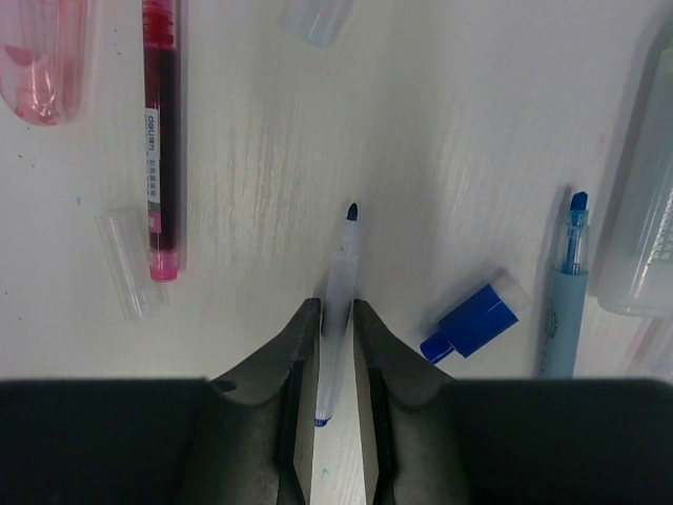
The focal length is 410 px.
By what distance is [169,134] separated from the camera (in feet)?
0.43

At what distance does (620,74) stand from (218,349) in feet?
0.54

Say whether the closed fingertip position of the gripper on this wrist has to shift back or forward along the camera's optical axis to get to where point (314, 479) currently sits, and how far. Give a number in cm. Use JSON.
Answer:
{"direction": "forward", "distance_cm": 3.0}

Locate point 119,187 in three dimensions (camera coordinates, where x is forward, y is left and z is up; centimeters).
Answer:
(14.3, 7.8, 2.4)

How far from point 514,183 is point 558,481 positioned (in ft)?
0.39

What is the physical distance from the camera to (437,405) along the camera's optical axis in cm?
3.6

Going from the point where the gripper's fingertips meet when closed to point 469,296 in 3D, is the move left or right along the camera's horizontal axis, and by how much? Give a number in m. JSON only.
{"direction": "right", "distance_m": 0.047}

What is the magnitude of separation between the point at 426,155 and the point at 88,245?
12.6 cm

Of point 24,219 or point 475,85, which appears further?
point 24,219

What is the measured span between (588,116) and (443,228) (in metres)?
0.06

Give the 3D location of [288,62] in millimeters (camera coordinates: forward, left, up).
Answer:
(126, 16, 60)

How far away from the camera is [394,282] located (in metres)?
0.15

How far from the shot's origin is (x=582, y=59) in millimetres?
119

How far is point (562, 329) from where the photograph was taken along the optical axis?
0.453ft

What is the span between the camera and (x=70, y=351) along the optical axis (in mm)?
168

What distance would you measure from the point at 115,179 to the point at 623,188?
0.553 feet

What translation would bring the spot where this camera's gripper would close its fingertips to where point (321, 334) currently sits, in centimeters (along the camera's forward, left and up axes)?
(0.4, 0.5, -0.9)

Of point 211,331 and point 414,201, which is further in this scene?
point 211,331

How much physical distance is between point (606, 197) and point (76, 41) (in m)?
0.17

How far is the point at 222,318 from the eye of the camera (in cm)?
15.6

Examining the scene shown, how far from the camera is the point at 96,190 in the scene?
0.474ft

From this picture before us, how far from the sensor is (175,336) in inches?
6.33

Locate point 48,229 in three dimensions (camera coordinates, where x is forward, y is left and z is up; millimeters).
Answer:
(151, 108, 10)

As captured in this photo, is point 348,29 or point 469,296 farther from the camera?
point 469,296

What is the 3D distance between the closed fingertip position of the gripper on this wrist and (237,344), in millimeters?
42
